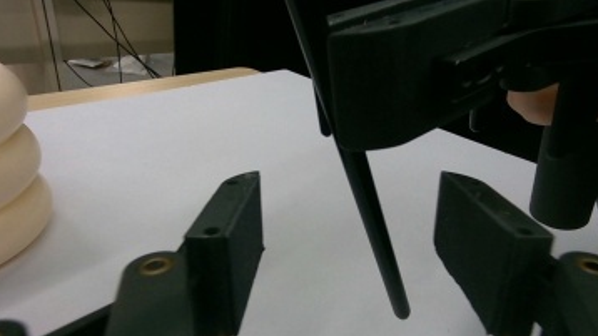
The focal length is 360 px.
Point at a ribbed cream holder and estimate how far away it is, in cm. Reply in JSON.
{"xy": [9, 199], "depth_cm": 18.5}
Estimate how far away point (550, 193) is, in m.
0.14
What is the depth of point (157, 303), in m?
0.07
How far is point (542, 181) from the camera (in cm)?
14.9
